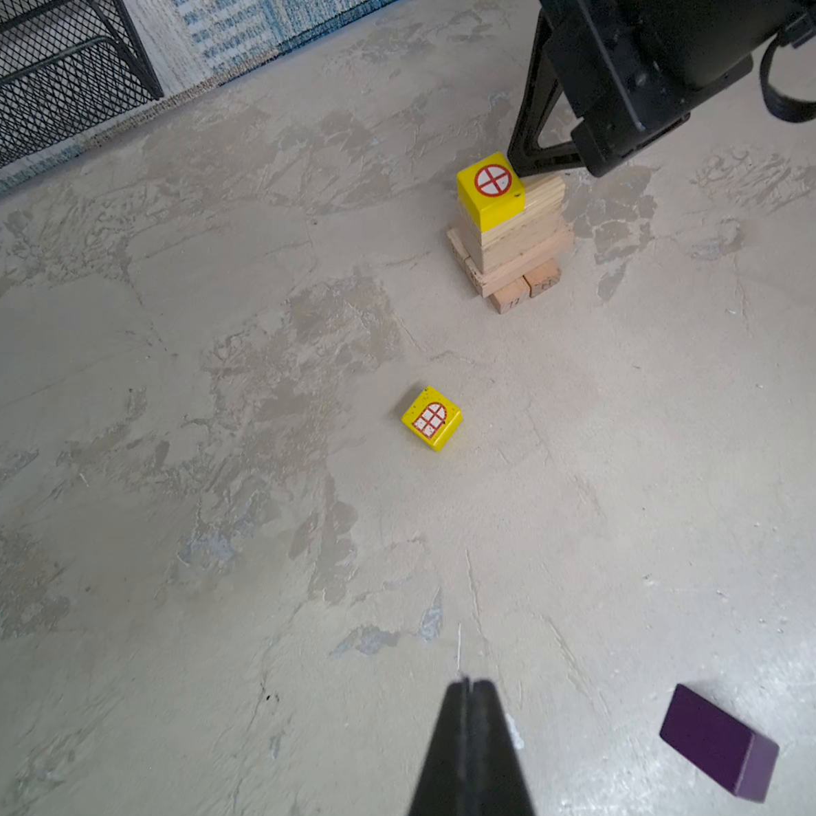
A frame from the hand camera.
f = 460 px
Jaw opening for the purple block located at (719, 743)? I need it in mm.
32
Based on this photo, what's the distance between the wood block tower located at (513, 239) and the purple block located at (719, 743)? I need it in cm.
28.5
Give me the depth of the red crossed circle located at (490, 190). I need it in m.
0.257
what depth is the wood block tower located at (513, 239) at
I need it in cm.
29.4
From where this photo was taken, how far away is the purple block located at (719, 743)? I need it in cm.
23.7
